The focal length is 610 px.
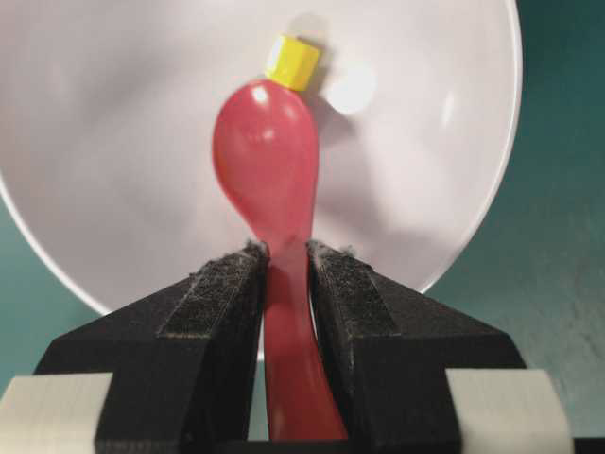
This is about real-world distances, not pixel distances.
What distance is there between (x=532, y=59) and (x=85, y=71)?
15.3 cm

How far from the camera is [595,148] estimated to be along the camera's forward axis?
21.8cm

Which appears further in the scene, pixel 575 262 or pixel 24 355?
pixel 24 355

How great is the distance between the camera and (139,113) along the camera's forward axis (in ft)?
0.716

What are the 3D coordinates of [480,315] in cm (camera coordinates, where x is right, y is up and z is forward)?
(7.0, -3.1, 23.7)

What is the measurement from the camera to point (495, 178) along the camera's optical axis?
0.158 m

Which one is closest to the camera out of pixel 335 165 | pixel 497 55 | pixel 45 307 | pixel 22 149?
pixel 497 55

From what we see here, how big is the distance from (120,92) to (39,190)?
0.046m

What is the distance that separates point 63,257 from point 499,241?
6.03 inches

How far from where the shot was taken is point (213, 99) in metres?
0.224

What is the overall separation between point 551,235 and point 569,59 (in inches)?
2.46

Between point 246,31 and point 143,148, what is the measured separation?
0.181 feet

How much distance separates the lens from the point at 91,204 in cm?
20.2

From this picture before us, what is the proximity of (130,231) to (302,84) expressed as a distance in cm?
7.6

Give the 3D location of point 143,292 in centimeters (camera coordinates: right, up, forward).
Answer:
(-4.9, -1.8, 19.5)

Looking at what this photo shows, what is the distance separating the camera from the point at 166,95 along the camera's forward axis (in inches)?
8.71

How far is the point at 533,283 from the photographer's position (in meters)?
0.231

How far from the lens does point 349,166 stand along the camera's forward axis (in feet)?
0.710

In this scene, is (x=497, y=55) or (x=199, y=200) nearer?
(x=497, y=55)

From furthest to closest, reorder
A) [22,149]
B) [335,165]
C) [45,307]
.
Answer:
[45,307], [335,165], [22,149]

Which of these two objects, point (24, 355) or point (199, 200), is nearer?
point (199, 200)

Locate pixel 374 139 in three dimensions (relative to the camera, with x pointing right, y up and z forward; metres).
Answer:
(0.026, 0.033, 0.211)

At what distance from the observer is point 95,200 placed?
0.669ft
